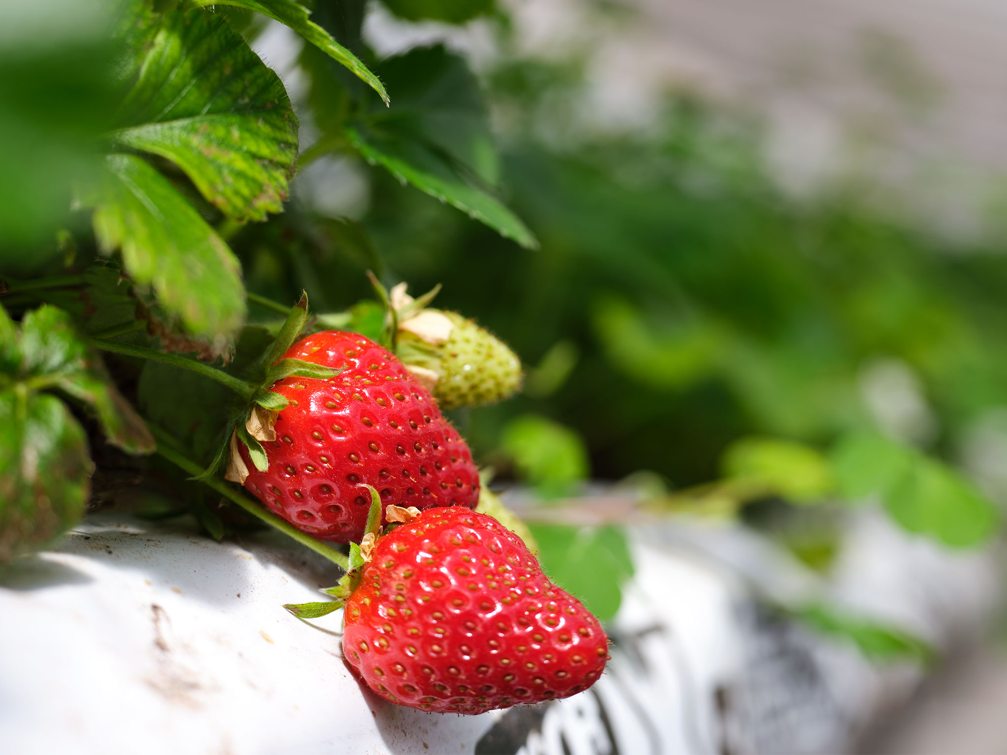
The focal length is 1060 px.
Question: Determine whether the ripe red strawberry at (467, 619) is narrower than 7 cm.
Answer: yes

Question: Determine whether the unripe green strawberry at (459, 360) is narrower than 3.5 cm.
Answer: yes

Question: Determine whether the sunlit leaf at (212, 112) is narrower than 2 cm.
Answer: no

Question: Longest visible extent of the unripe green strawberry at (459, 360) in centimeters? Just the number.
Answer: 2.5

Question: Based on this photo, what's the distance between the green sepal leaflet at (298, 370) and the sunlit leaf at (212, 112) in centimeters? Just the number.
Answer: 4.0

